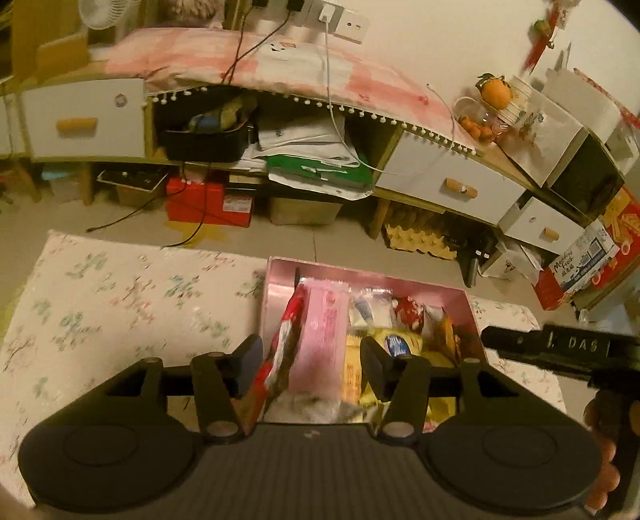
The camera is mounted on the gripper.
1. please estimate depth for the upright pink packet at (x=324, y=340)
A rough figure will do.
220 millimetres
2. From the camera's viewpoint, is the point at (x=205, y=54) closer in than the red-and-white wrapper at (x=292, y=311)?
No
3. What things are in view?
An open box of packaged snacks, a floral-patterned cloth, white drawers, cables, wall sockets, a small fan, orange fruit, various boxes and a black gripper.
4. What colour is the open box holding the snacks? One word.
Pink
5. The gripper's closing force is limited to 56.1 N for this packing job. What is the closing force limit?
56.1 N
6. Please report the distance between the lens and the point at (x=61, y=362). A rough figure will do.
195 millimetres
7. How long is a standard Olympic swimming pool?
A standard Olympic swimming pool is 50 metres long.
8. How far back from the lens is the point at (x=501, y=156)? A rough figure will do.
748 millimetres
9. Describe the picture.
A black gripper is held over an open pink box of packaged snacks on a floral-patterned surface, with a cluttered row of white-drawered furniture against the wall behind.
